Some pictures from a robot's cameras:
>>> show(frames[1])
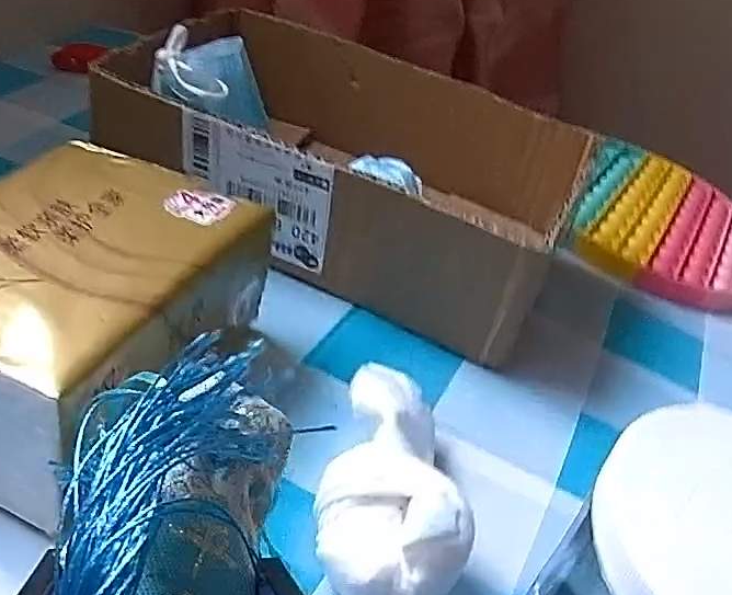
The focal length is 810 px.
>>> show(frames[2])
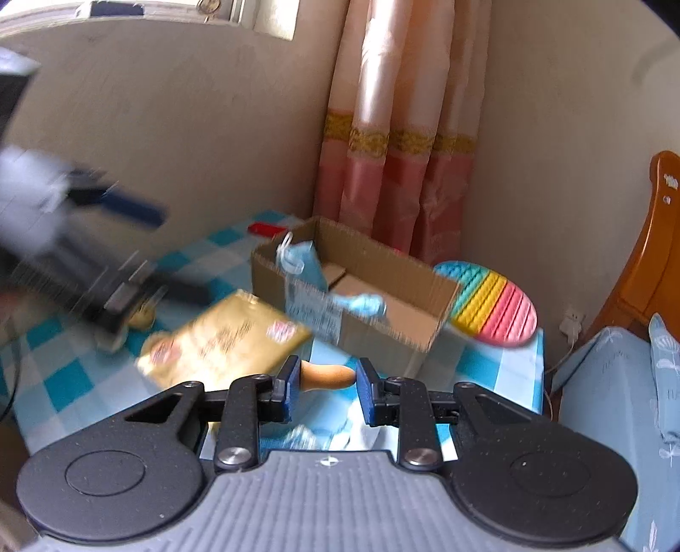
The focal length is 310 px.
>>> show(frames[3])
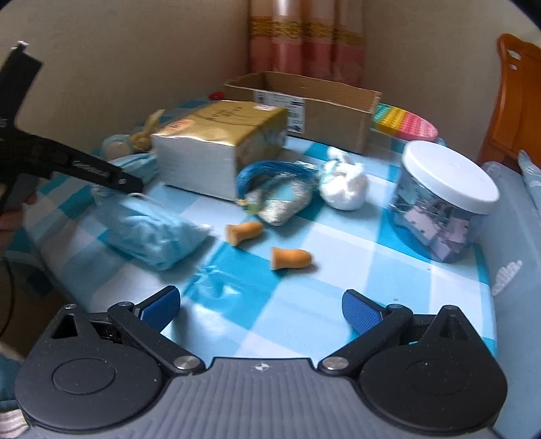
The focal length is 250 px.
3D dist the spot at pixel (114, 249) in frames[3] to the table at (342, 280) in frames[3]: 18.4cm
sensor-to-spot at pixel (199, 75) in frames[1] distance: 35.5cm
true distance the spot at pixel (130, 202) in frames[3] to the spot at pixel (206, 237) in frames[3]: 6.8cm
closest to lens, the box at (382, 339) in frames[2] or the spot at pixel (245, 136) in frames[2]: the box at (382, 339) in frames[2]
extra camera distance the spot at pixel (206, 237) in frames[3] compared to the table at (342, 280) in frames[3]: 3.0cm
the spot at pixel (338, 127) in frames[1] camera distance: 47.0cm
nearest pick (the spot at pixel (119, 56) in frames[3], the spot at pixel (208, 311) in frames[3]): the spot at pixel (208, 311) in frames[3]
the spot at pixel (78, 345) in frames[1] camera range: 21.2cm
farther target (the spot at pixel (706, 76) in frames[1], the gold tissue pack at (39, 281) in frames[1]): the spot at pixel (706, 76) in frames[1]
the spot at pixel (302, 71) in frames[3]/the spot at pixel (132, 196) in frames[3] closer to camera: the spot at pixel (132, 196) in frames[3]
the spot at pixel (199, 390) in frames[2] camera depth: 8.7cm
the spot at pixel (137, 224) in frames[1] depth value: 26.7cm
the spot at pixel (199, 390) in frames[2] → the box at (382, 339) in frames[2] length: 23.2cm
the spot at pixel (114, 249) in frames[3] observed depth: 18.7cm
